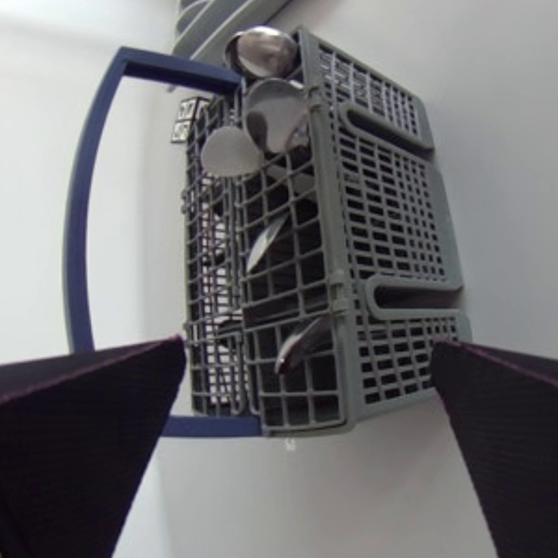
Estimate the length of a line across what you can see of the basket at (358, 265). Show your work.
Physical span ≈ 17.6 cm
Opposite edges: (187, 241), (449, 219)
Span in pixels = √((449 − 187)² + (241 − 219)²) = 263 px
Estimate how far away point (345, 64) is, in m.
0.241
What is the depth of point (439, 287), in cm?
23.5
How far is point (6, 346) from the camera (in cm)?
52.8
